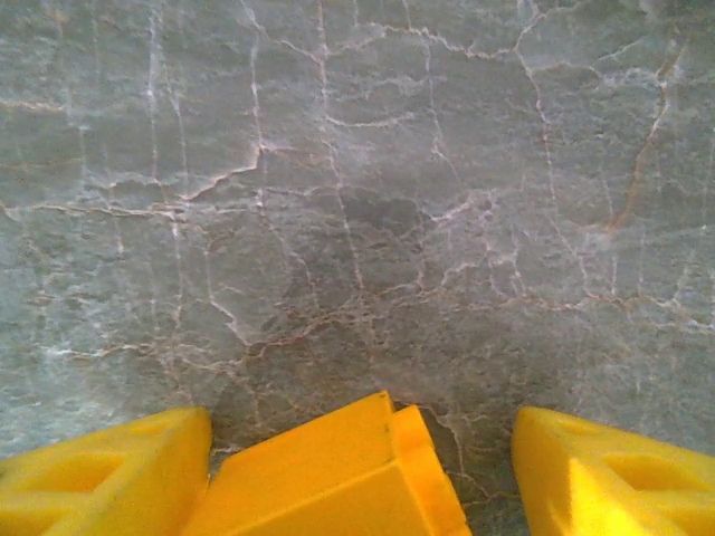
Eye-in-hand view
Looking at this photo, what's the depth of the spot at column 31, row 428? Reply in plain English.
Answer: The distance from the camera to the spot at column 31, row 428 is 9.3 cm.
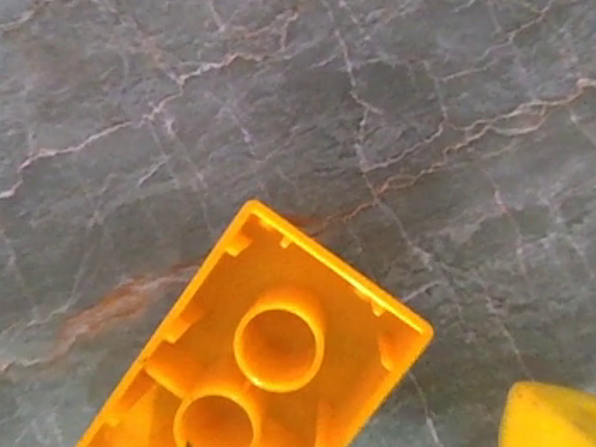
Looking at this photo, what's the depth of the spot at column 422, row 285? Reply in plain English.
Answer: The distance from the camera to the spot at column 422, row 285 is 11.7 cm.
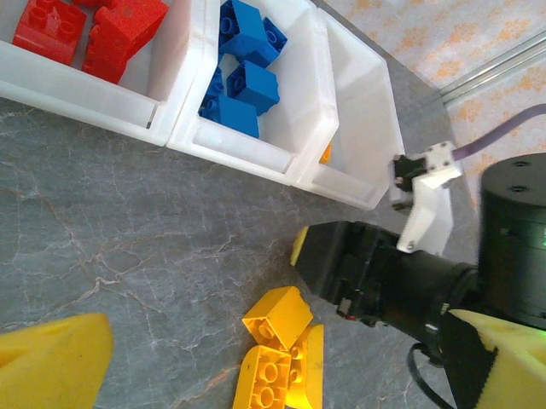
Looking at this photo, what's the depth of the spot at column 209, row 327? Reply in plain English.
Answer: The distance from the camera to the spot at column 209, row 327 is 24.6 cm.
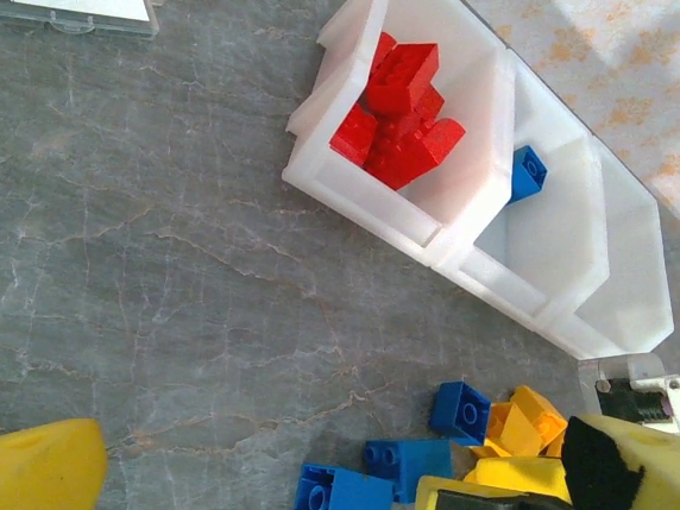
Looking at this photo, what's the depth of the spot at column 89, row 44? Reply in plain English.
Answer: The distance from the camera to the spot at column 89, row 44 is 24.4 cm.
